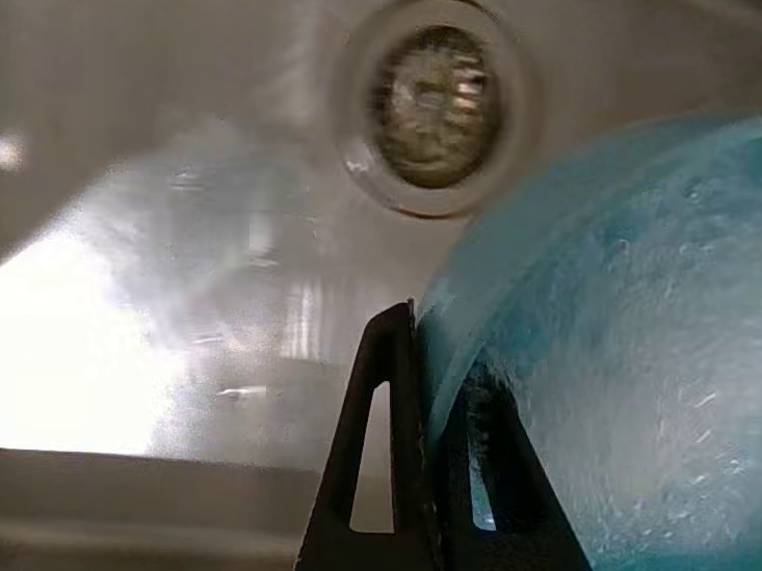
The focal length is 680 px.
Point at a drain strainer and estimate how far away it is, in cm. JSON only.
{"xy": [435, 94], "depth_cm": 35.3}
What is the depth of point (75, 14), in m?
0.295
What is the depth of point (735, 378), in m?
0.157
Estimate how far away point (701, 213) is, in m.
0.139
